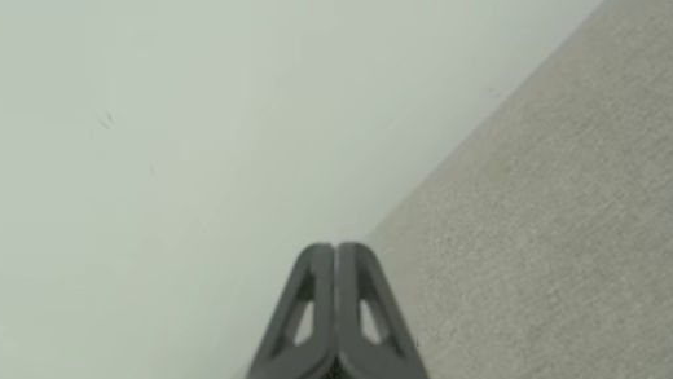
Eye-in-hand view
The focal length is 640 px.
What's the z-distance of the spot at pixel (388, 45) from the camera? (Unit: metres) About 0.619 m.
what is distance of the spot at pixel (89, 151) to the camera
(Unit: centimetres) About 72.0 cm.
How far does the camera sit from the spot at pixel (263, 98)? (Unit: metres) About 0.663 m.
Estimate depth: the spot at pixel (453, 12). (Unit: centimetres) About 59.7 cm.
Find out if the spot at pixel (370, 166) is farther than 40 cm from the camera Yep.
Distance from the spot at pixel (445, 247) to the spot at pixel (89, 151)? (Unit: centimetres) About 48.5 cm.
